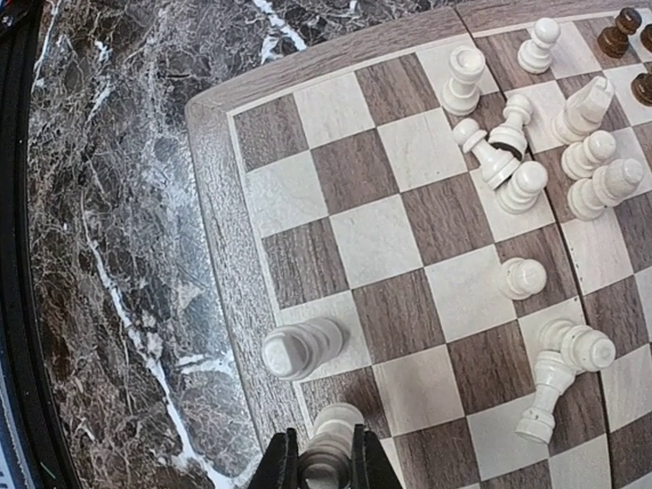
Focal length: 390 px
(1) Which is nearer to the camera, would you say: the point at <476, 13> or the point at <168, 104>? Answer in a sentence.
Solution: Of the two, the point at <476, 13> and the point at <168, 104>, the one nearest the camera is the point at <476, 13>.
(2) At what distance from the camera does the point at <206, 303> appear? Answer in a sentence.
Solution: The distance from the camera to the point at <206, 303> is 18.8 cm.
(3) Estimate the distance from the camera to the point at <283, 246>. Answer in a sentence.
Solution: From where the picture was taken, the point at <283, 246> is about 15.9 cm away.
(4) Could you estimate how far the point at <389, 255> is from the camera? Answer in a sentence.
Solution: The point at <389, 255> has a depth from the camera of 15.0 cm.
